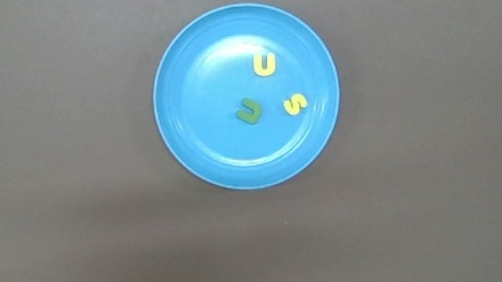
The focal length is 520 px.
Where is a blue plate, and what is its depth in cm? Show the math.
Pixel: (206, 133)
Edges: (153, 97), (340, 97)
Size in the image = 340 - 153 = 187 px
Actual size ≈ 19.9 cm
Depth = focal length · actual size / size in the image = 520 · 19.9 / 187 = 55.3 cm
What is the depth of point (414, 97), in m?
0.58
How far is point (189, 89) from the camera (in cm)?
56.6
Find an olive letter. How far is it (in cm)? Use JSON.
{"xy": [248, 109], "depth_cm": 57.2}
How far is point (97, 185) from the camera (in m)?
0.59
